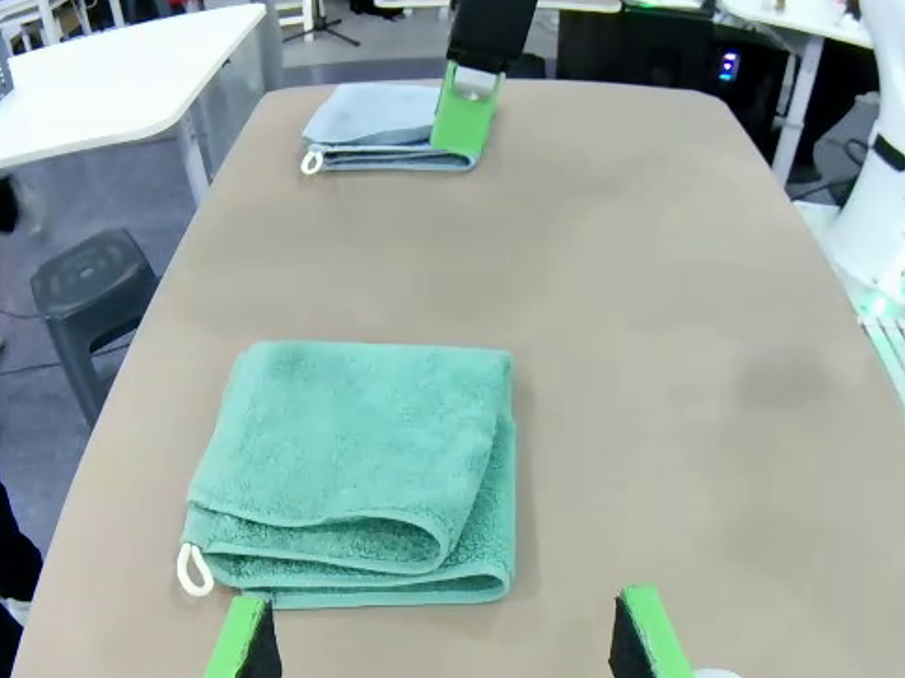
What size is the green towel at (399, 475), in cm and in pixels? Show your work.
Real size ≈ 19.0 cm
Endpoints: (196, 475), (514, 475)
Size in pixels = 514 − 196 = 318 px
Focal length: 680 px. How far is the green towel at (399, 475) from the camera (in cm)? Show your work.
Depth = focal length × real size / size in pixels = 680 × 19.0 / 318 = 40.6 cm
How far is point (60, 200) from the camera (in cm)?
235.8
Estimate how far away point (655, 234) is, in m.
0.56
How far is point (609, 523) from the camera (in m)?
0.39
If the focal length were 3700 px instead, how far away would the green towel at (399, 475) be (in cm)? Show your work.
Depth = focal length × real size / size in pixels = 3700 × 19.0 / 318 = 221.1 cm
